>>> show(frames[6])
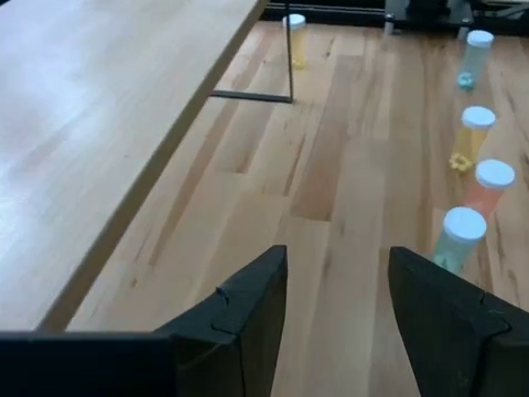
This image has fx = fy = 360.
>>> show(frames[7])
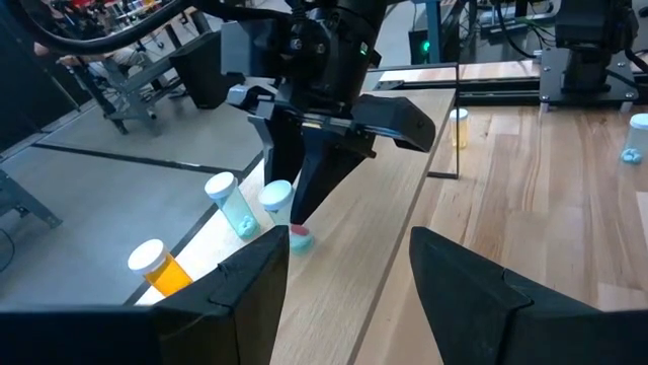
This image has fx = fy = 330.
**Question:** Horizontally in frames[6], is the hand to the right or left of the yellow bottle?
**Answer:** Left.

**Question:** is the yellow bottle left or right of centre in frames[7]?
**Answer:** Left.

